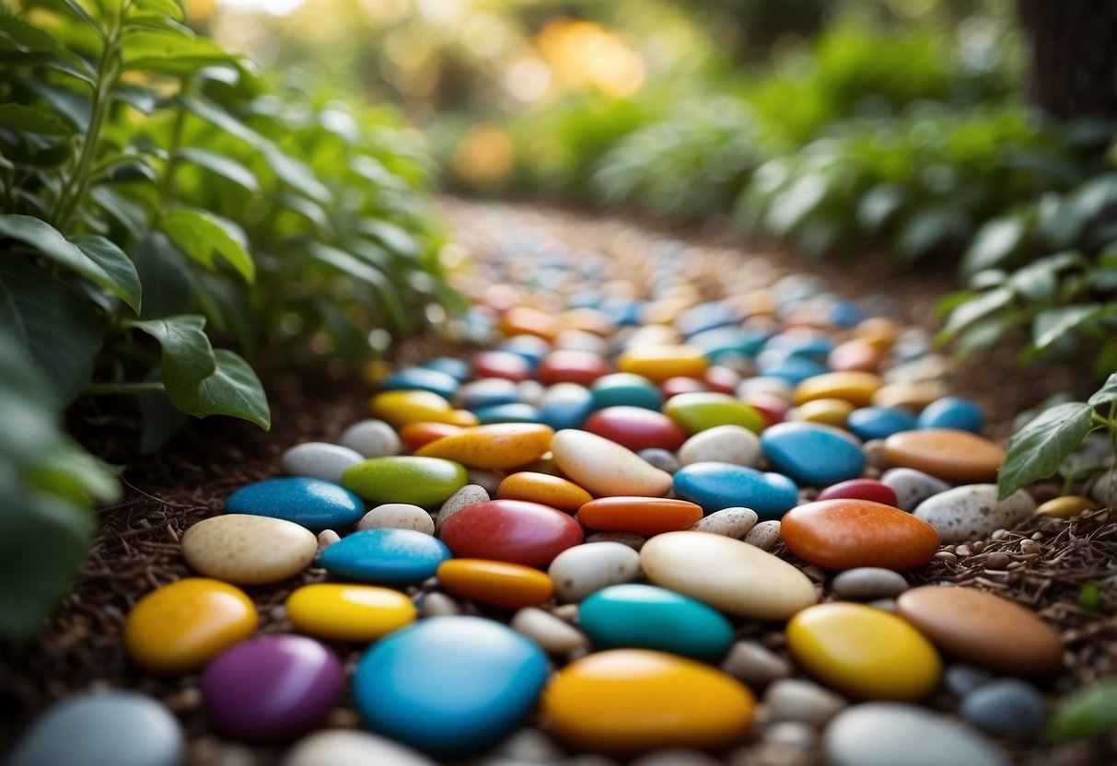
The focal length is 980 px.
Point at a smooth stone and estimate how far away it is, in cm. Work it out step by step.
Position in the image: (645, 702)
Edges: (544, 701), (754, 704)
Size in the image = √((754 − 544)² + (704 − 701)²) = 210 px
True size ≈ 6.4 cm
Depth = focal length × true size ÷ size in the image = 980 × 6.4 ÷ 210 = 29.9 cm
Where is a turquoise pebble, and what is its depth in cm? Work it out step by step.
Position in the image: (450, 683)
Edges: (354, 694), (546, 675)
Size in the image = √((546 − 354)² + (694 − 675)²) = 193 px
True size ≈ 6.0 cm
Depth = focal length × true size ÷ size in the image = 980 × 6.0 ÷ 193 = 30.5 cm
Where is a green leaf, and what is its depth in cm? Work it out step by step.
Position in the image: (1043, 446)
Edges: (997, 488), (1088, 404)
Size in the image = √((1088 − 997)² + (488 − 404)²) = 124 px
True size ≈ 4.8 cm
Depth = focal length × true size ÷ size in the image = 980 × 4.8 ÷ 124 = 37.9 cm
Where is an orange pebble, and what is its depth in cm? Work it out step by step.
Position in the image: (494, 582)
Edges: (436, 573), (553, 592)
Size in the image = √((553 − 436)² + (592 − 573)²) = 119 px
True size ≈ 4.2 cm
Depth = focal length × true size ÷ size in the image = 980 × 4.2 ÷ 119 = 34.6 cm
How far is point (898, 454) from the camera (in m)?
0.48
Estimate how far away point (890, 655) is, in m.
0.32
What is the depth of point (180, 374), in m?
0.36
